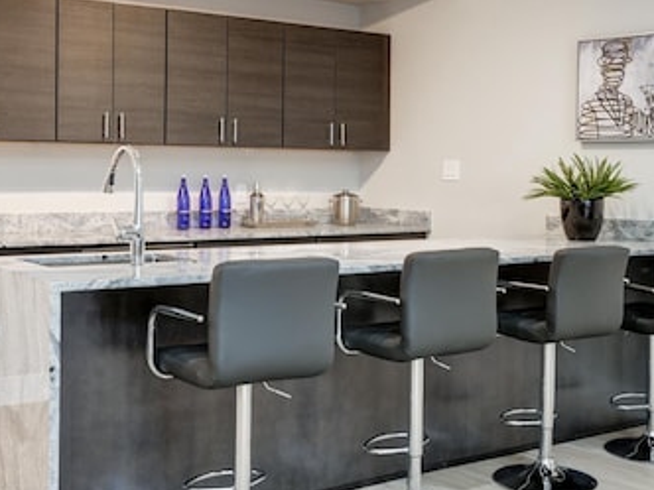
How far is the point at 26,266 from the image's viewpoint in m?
3.08

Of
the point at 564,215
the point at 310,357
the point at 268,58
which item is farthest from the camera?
the point at 268,58

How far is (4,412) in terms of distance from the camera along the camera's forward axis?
3031 mm

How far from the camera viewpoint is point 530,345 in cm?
438

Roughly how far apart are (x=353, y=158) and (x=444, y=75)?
0.97 m

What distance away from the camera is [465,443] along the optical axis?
4.15 metres

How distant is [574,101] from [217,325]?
305 cm

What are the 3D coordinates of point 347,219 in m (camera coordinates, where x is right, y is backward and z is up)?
(0.13, -6.22, 0.17)

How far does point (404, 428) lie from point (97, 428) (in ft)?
4.42

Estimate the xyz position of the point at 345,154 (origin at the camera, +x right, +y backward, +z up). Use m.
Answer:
(0.13, -6.49, 0.62)

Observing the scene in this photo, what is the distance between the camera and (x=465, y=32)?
18.7ft

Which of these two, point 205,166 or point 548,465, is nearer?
point 548,465

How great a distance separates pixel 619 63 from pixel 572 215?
84cm

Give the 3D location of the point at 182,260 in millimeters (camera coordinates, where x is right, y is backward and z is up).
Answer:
(-513, -3399, -55)

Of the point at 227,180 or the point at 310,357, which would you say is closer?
the point at 310,357

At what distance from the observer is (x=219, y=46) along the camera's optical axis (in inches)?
213

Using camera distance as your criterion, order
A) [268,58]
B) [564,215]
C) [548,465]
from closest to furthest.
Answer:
1. [548,465]
2. [564,215]
3. [268,58]

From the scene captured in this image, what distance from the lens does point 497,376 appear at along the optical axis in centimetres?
426

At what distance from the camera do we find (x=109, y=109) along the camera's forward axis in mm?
5032

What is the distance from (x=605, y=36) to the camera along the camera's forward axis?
4.93 meters

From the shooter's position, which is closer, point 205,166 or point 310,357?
point 310,357

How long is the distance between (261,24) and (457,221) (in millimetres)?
1668

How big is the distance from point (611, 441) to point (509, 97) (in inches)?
79.7
